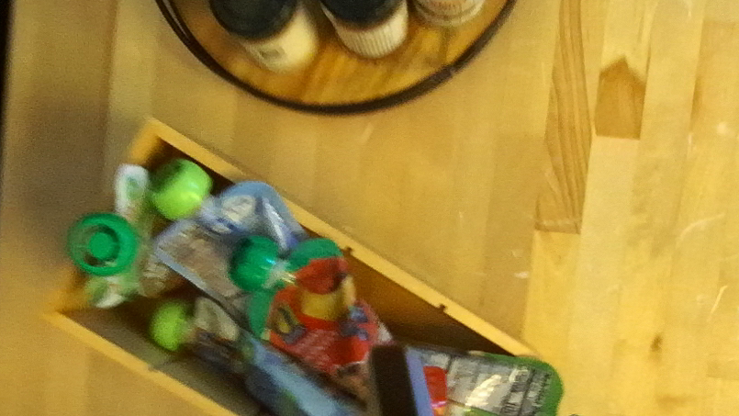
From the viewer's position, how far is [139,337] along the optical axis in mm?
573

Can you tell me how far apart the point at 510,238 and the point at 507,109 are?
0.08 metres

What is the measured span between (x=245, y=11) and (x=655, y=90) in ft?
0.87

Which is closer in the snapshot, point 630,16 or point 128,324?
point 128,324

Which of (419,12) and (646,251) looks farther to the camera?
(646,251)

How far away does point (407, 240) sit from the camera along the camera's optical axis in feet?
2.04

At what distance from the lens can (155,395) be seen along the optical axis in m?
0.63

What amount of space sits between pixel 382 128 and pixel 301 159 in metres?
0.06

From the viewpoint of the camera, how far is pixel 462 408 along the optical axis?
0.56m

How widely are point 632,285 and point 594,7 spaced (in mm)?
172

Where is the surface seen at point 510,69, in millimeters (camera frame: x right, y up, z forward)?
(87, 85, 621)

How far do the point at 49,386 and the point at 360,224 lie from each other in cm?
24.0

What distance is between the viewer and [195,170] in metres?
0.51

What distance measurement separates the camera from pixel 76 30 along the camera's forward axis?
64.3 centimetres

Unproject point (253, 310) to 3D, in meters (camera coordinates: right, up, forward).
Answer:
(-0.065, -0.058, 0.537)

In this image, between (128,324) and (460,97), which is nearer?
(128,324)

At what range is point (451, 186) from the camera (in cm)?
62.2

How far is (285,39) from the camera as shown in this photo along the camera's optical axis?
0.52 metres

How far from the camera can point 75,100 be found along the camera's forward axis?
0.64 m

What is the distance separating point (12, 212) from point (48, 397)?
12.8 cm

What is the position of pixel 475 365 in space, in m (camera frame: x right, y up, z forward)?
(0.061, -0.091, 0.559)
